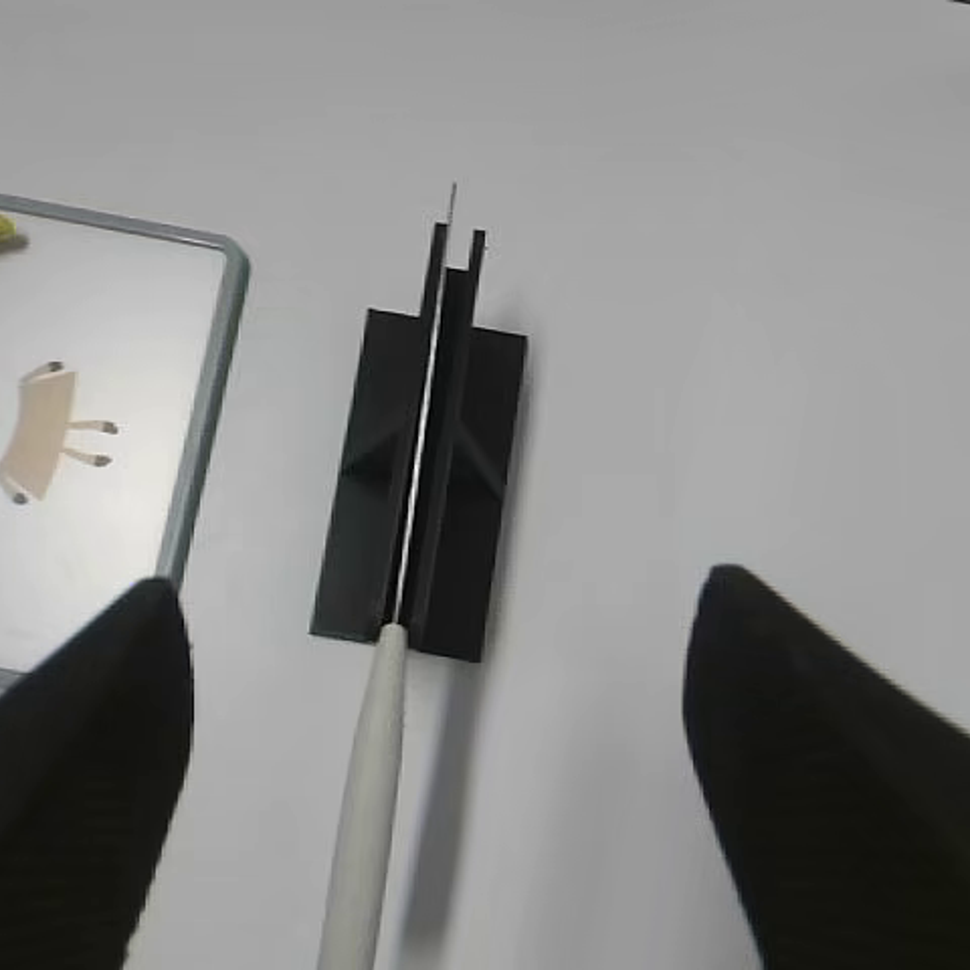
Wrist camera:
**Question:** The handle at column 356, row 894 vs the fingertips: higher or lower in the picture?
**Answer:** Lower.

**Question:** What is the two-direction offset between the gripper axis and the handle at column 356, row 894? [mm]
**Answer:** Left by 27 millimeters; down by 191 millimeters.

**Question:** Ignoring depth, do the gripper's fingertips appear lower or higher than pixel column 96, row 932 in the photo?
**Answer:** Higher.

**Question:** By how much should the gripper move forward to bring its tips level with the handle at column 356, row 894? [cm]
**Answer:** Around 13.5 centimeters.

